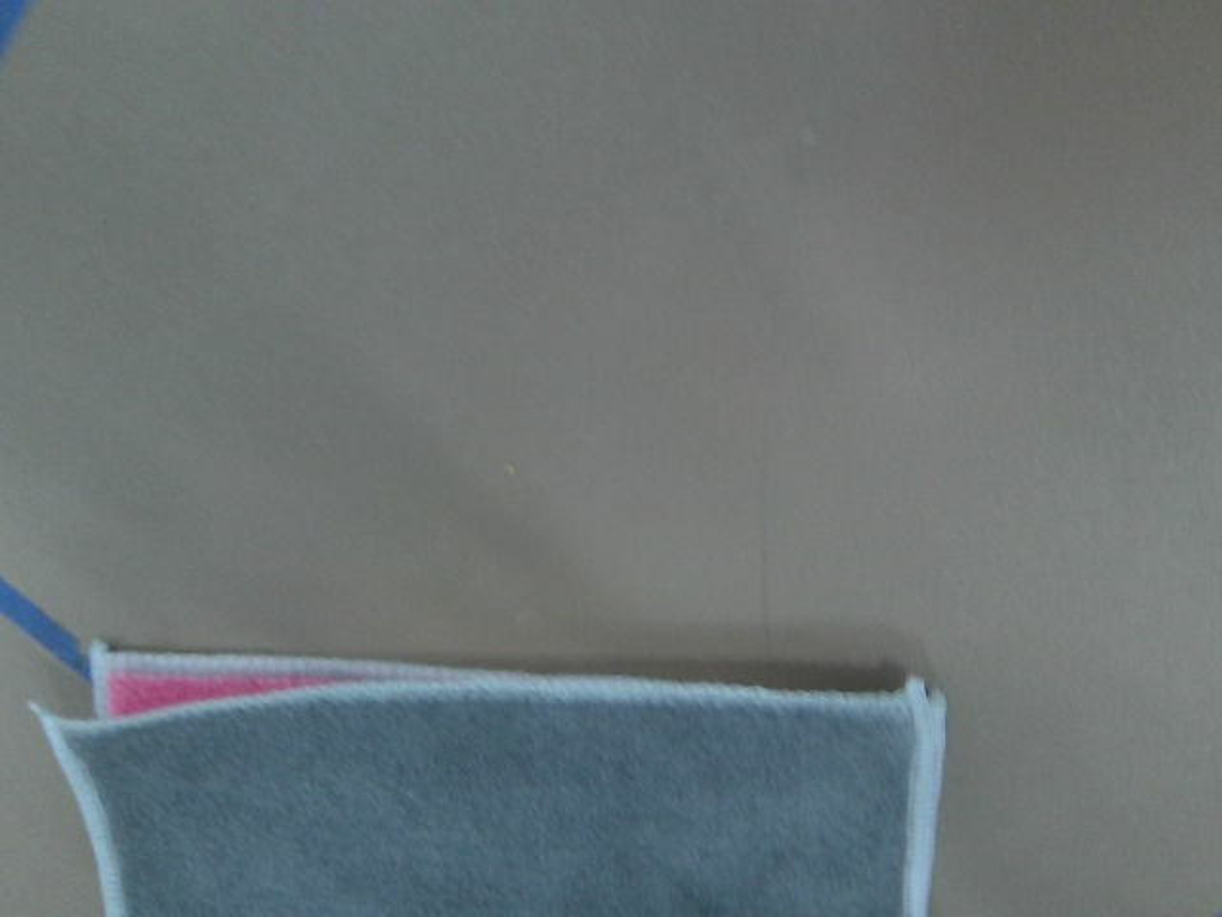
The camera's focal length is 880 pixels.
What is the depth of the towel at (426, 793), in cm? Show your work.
Real size ≈ 26.1 cm
Edges: (69, 780), (935, 813)
Size in pixels = √((935 − 69)² + (813 − 780)²) = 867 px
Depth = focal length × real size ÷ size in pixels = 880 × 26.1 ÷ 867 = 26.5 cm
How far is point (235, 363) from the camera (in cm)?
23.5
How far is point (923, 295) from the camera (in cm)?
21.2
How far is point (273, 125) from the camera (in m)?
0.215
